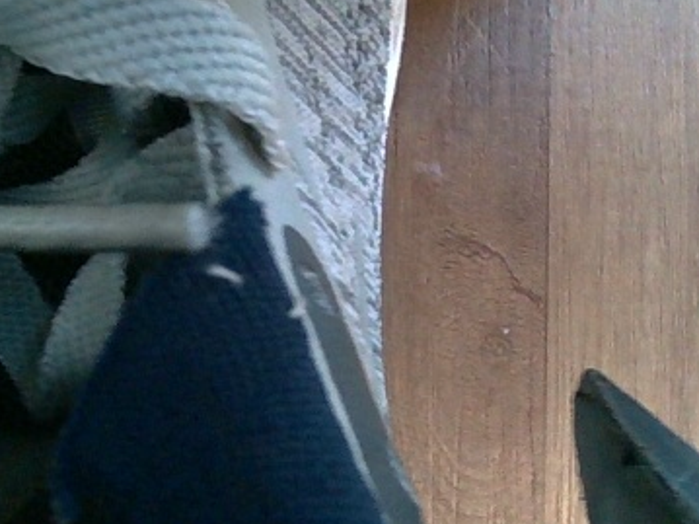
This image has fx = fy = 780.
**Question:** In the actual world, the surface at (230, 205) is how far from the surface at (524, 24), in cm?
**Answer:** 14.1 centimeters or so.

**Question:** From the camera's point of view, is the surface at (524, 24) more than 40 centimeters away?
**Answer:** no

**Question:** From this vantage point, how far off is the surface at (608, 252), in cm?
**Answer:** It's roughly 18.7 centimeters from the lens.

